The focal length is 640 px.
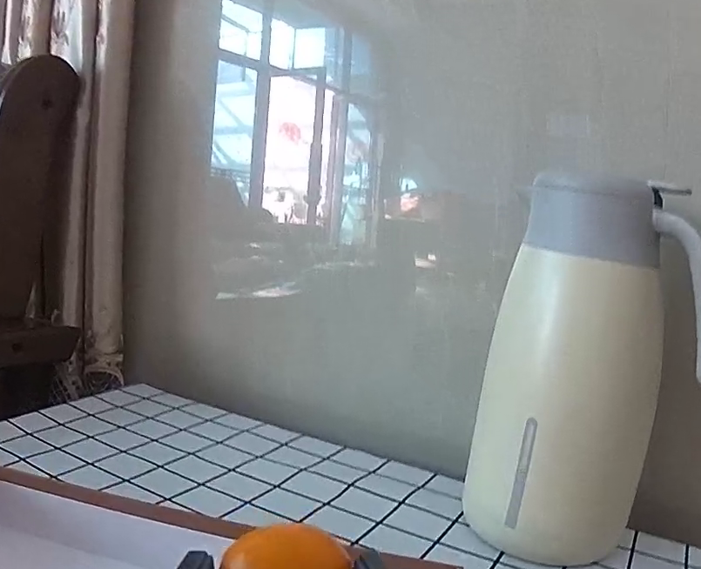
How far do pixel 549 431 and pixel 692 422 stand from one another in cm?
18.1

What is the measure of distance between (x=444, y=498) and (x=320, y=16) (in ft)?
1.633

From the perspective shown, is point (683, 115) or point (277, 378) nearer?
point (683, 115)

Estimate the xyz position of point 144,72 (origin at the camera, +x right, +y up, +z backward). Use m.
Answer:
(-0.253, 0.282, -0.776)

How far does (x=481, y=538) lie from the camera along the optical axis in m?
0.451

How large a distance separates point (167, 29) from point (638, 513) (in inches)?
29.55

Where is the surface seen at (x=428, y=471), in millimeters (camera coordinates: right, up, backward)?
(73, -169, -571)

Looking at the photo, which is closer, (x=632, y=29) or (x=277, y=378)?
(x=632, y=29)

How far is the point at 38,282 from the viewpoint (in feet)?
2.478

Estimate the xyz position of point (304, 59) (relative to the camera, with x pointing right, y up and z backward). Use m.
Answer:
(-0.044, 0.243, -0.667)

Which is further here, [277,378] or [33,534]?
[277,378]

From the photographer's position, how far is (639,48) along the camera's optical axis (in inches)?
19.89

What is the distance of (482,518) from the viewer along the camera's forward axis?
0.443 metres

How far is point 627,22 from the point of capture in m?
0.509

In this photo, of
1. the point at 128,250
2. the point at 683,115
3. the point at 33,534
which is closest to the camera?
the point at 33,534

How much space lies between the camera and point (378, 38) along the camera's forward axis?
24.59 inches

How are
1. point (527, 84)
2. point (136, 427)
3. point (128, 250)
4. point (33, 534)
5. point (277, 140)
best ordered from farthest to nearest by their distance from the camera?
point (128, 250) > point (277, 140) > point (136, 427) > point (527, 84) > point (33, 534)

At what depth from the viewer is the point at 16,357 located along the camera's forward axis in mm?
658

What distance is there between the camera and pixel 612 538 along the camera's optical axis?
0.425m

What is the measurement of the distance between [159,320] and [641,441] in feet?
1.882

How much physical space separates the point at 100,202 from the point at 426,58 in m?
0.420

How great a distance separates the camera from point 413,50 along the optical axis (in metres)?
0.609

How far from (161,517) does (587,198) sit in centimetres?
33.8
